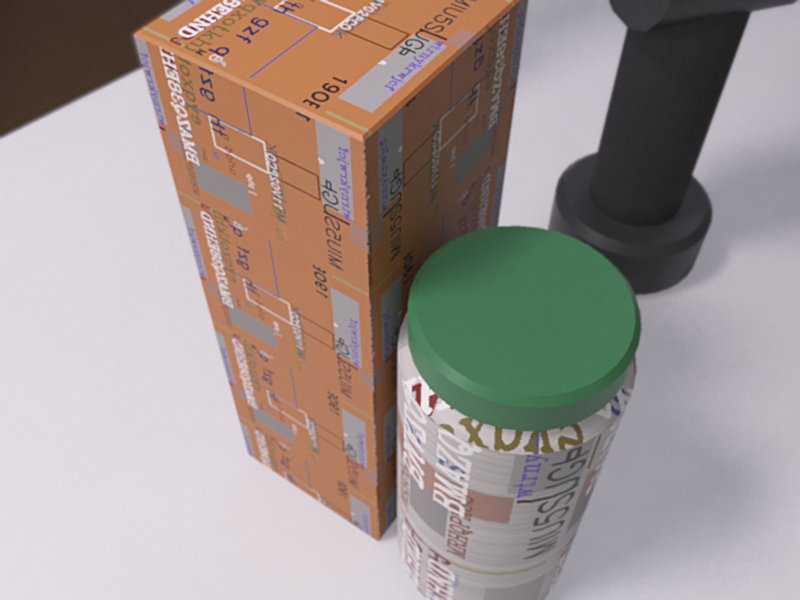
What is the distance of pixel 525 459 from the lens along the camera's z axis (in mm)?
215

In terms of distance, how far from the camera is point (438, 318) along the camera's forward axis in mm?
216

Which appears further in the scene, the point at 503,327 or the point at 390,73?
the point at 503,327

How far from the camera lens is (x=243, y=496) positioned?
1.137 ft

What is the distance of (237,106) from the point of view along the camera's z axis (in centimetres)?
19.5

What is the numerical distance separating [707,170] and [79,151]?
0.35m

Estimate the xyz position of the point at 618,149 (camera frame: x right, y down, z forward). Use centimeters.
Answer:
(9.6, -6.6, 37.2)

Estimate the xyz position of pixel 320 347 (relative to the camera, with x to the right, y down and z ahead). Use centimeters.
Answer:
(-2.4, 1.4, 25.1)

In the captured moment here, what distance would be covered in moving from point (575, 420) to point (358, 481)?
0.381 feet

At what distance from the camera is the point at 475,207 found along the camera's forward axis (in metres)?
0.25

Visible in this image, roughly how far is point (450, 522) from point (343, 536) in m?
0.09

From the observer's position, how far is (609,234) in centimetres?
39.3

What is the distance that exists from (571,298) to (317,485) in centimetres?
15.5

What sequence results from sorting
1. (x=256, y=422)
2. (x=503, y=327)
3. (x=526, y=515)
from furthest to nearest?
(x=256, y=422) → (x=526, y=515) → (x=503, y=327)

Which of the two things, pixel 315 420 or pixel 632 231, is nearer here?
pixel 315 420

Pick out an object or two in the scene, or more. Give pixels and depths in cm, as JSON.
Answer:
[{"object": "box", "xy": [329, 203], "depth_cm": 19.9}]

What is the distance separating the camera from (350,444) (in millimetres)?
286

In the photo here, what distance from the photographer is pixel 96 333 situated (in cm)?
39.9
